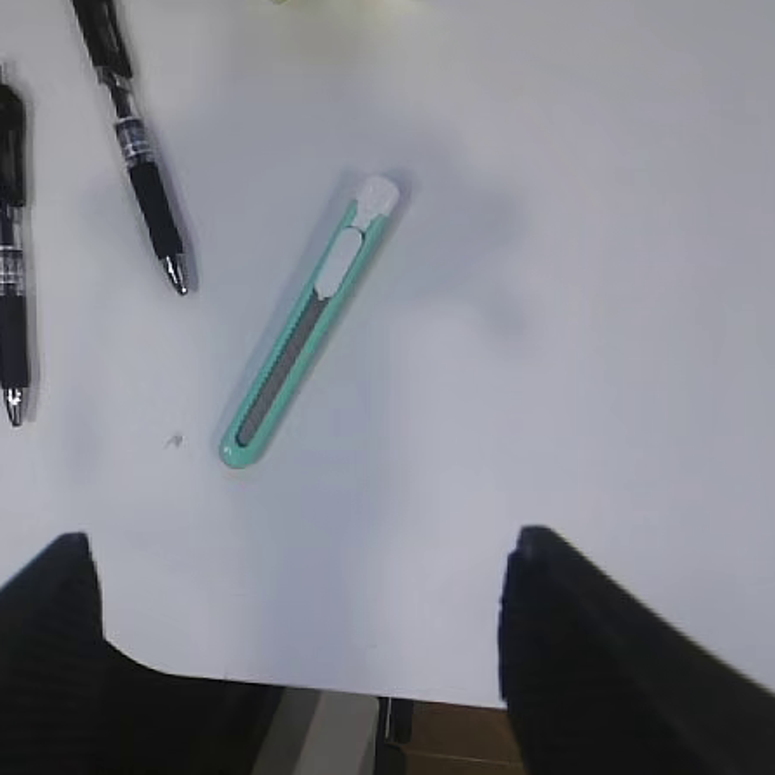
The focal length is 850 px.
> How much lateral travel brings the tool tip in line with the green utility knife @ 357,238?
right 2.7 centimeters
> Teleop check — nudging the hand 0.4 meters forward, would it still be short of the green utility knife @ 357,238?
nope
